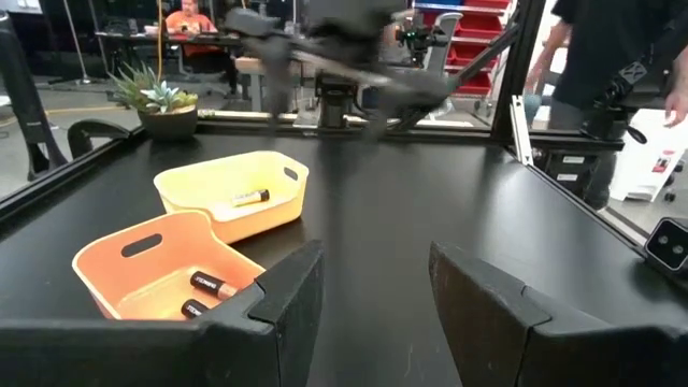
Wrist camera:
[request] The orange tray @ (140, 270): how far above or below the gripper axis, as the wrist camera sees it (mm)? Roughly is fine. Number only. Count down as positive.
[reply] +104
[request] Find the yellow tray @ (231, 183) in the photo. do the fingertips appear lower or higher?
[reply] lower
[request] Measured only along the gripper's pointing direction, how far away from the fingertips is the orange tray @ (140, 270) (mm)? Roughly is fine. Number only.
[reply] 158
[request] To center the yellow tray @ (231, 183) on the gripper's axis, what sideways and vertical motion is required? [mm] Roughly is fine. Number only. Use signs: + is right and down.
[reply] -160, +81
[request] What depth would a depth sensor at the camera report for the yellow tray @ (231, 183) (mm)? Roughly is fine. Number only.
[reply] 447
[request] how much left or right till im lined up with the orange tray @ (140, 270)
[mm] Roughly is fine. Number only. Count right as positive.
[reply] -187
